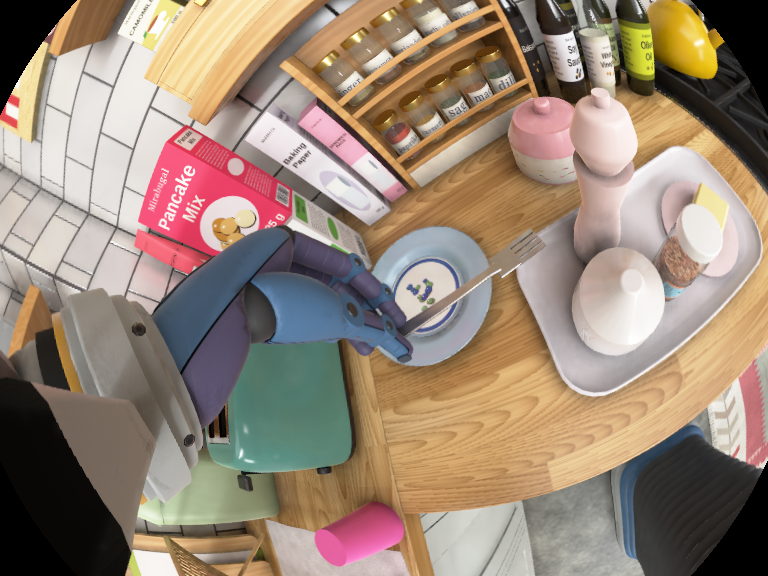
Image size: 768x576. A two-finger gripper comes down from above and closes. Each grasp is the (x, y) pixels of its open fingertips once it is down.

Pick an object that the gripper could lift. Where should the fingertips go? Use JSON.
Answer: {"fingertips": [[333, 513], [368, 563]]}

